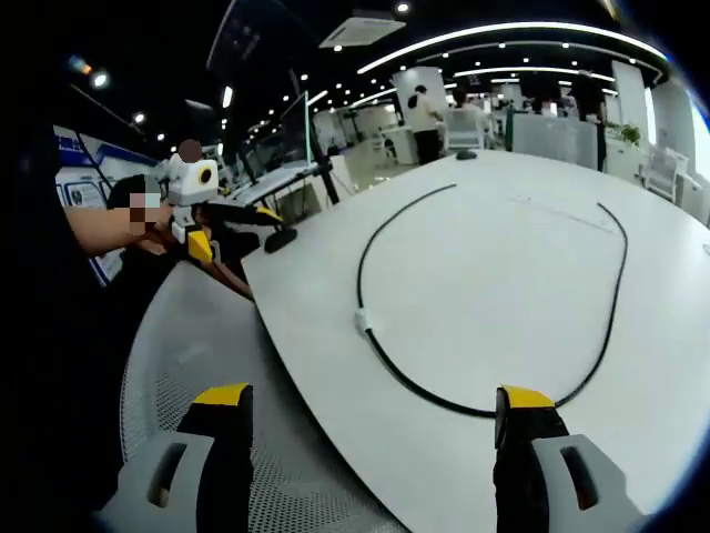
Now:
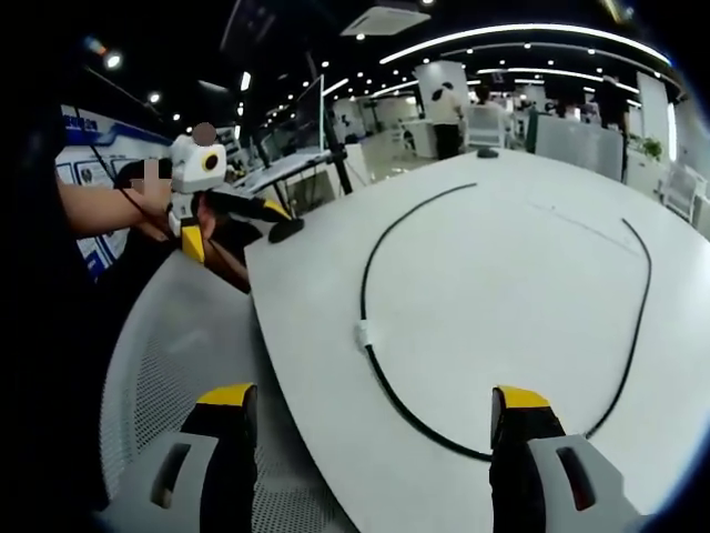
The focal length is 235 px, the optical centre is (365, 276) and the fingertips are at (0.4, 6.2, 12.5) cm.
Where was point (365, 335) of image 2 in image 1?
[365, 320]
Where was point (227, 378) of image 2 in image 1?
[241, 378]
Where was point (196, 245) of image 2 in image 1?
[205, 247]
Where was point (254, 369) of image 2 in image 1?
[264, 370]
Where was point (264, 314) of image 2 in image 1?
[269, 318]
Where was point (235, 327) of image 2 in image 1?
[243, 332]
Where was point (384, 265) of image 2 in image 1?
[376, 265]
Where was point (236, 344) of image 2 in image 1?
[246, 348]
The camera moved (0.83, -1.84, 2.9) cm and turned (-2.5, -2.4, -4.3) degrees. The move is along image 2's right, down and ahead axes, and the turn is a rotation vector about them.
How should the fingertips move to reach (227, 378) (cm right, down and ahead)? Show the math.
In image 1: (241, 378)
Lens distortion: too large to triangulate
Depth ~ 22.1 cm
Right of the camera ~ -16.1 cm
Down from the camera ~ 11.9 cm
Offset = (right, down, depth) - fingertips = (-16.1, 11.9, 22.1) - (0.4, 6.2, 12.5) = (-16.5, 5.7, 9.6) cm
Is that point where the fingertips would close? no
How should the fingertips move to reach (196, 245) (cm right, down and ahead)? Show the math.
In image 1: (205, 247)
Lens distortion: too large to triangulate
Depth ~ 19.5 cm
Right of the camera ~ -17.5 cm
Down from the camera ~ -3.2 cm
Offset = (right, down, depth) - fingertips = (-17.5, -3.2, 19.5) - (0.4, 6.2, 12.5) = (-17.9, -9.4, 7.0) cm
Is that point where the fingertips would close? no
